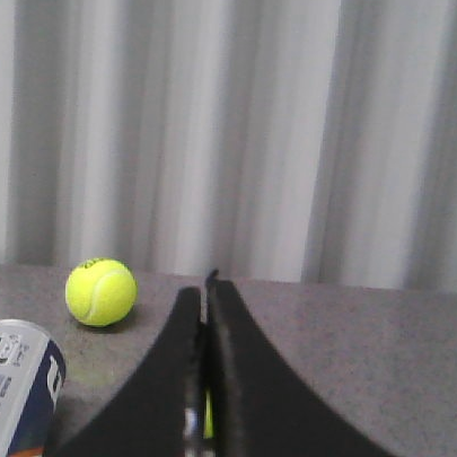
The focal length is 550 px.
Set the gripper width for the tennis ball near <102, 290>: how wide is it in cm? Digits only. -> 6.9
